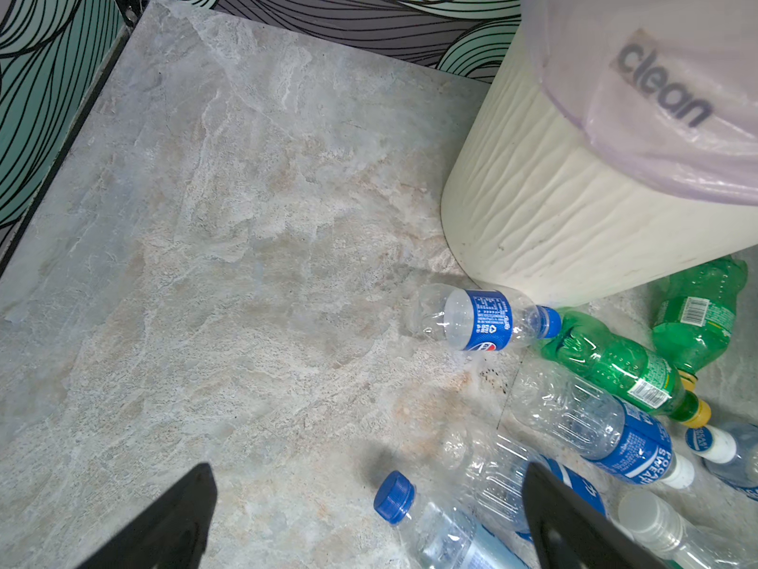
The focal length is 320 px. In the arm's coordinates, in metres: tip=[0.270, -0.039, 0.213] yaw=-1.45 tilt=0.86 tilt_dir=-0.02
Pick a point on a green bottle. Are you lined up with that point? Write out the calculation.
Green bottle: at (610, 360)
Going straight down, the gripper lands at: (327, 448)
Offset right in the image ≈ 0.263 m
Offset up in the image ≈ 0.071 m
Image right, in the arm's axes = (cos(yaw), sin(yaw)) = (cos(-1.45), sin(-1.45)) = (0.121, -0.993)
Image up, in the arm's axes = (-sin(yaw), cos(yaw)) = (0.993, 0.121)
Move = offset right × image right + offset up × image up = 0.263 × (0.121, -0.993) + 0.071 × (0.993, 0.121) = (0.102, -0.253) m
Target = tip + move = (0.270, -0.039) + (0.102, -0.253) = (0.372, -0.292) m
Distance to move = √(0.102² + (-0.253)²) = 0.273 m
Lined up (within 0.02 m)? 0.273 ≥ 0.02, so no
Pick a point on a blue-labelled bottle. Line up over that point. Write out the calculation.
Blue-labelled bottle: at (743, 469)
Going straight down, the gripper lands at: (327, 448)
Offset right in the image ≈ 0.391 m
Offset up in the image ≈ -0.019 m
Image right, in the arm's axes = (cos(yaw), sin(yaw)) = (cos(-1.45), sin(-1.45)) = (0.121, -0.993)
Image up, in the arm's axes = (-sin(yaw), cos(yaw)) = (0.993, 0.121)
Move = offset right × image right + offset up × image up = 0.391 × (0.121, -0.993) + (-0.019) × (0.993, 0.121) = (0.028, -0.391) m
Target = tip + move = (0.270, -0.039) + (0.028, -0.391) = (0.298, -0.430) m
Distance to move = √(0.028² + (-0.391)²) = 0.392 m
Already lined up (within 0.02 m)? 0.392 ≥ 0.02, so no
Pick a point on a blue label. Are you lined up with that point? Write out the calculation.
Blue label: at (491, 334)
Going straight down, the gripper lands at: (327, 448)
Offset right in the image ≈ 0.144 m
Offset up in the image ≈ 0.089 m
Image right, in the arm's axes = (cos(yaw), sin(yaw)) = (cos(-1.45), sin(-1.45)) = (0.121, -0.993)
Image up, in the arm's axes = (-sin(yaw), cos(yaw)) = (0.993, 0.121)
Move = offset right × image right + offset up × image up = 0.144 × (0.121, -0.993) + 0.089 × (0.993, 0.121) = (0.106, -0.132) m
Target = tip + move = (0.270, -0.039) + (0.106, -0.132) = (0.376, -0.171) m
Distance to move = √(0.106² + (-0.132)²) = 0.169 m
Lined up (within 0.02 m)? 0.169 ≥ 0.02, so no
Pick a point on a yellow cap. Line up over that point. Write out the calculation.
Yellow cap: at (702, 416)
Going straight down, the gripper lands at: (327, 448)
Offset right in the image ≈ 0.362 m
Offset up in the image ≈ 0.025 m
Image right, in the arm's axes = (cos(yaw), sin(yaw)) = (cos(-1.45), sin(-1.45)) = (0.121, -0.993)
Image up, in the arm's axes = (-sin(yaw), cos(yaw)) = (0.993, 0.121)
Move = offset right × image right + offset up × image up = 0.362 × (0.121, -0.993) + 0.025 × (0.993, 0.121) = (0.069, -0.356) m
Target = tip + move = (0.270, -0.039) + (0.069, -0.356) = (0.339, -0.395) m
Distance to move = √(0.069² + (-0.356)²) = 0.363 m
Already lined up (within 0.02 m)? 0.363 ≥ 0.02, so no
